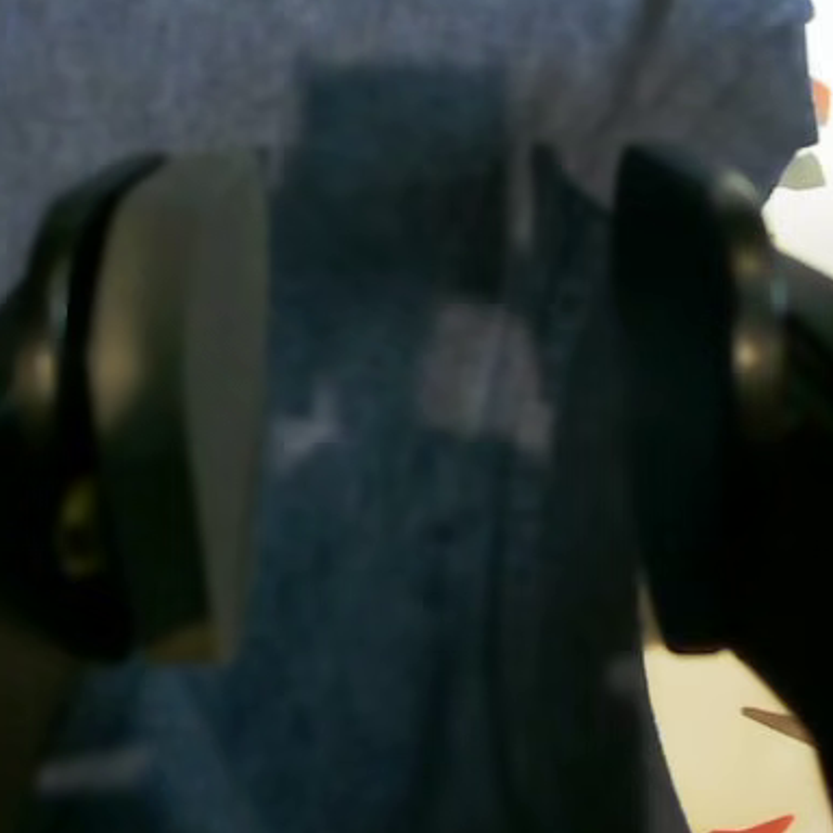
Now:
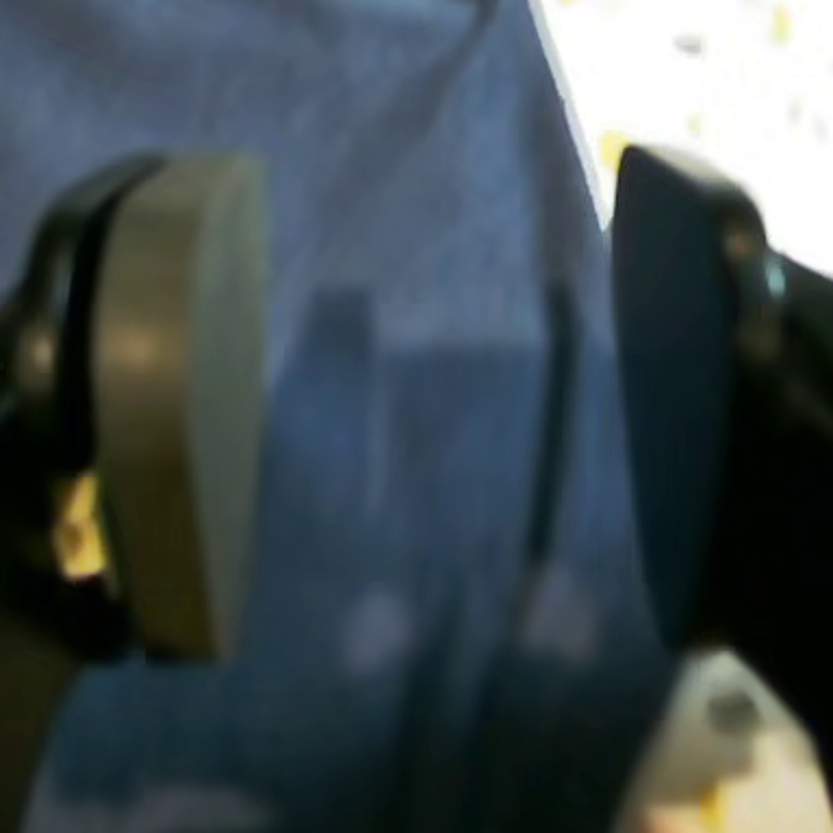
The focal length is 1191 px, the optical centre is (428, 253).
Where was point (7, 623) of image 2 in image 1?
on the gripper
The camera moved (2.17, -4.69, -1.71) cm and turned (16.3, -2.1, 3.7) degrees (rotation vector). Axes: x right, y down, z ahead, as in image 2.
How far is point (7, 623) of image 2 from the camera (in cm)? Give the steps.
In image 1: it moves with the camera, so can't triangulate
Depth by eye ≈ 8.1 cm
